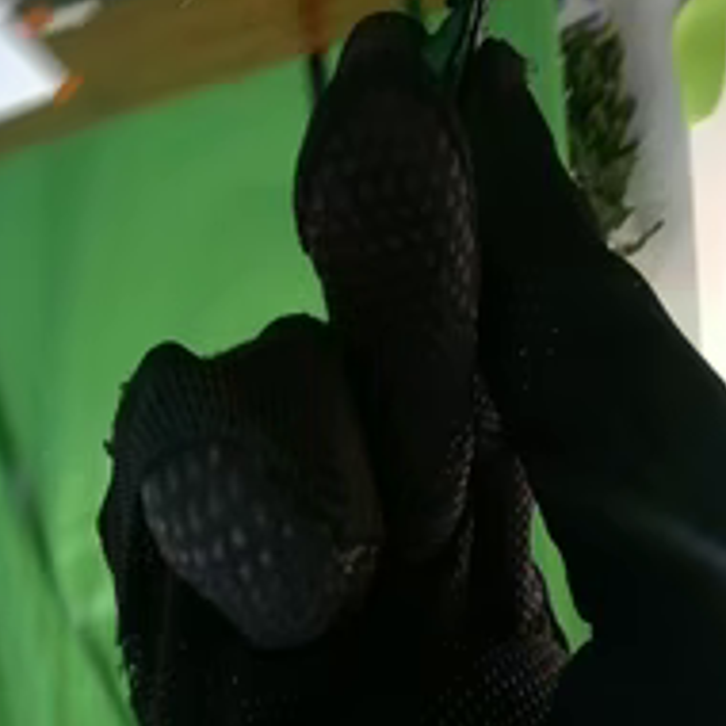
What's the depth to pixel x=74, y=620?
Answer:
47.1 in.
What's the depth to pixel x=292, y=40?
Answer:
14.7 in.
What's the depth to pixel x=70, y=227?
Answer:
45.3 in.
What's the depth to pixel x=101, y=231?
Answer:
45.7 in.
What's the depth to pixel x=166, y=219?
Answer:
46.6 in.
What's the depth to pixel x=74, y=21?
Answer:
10.1 in.
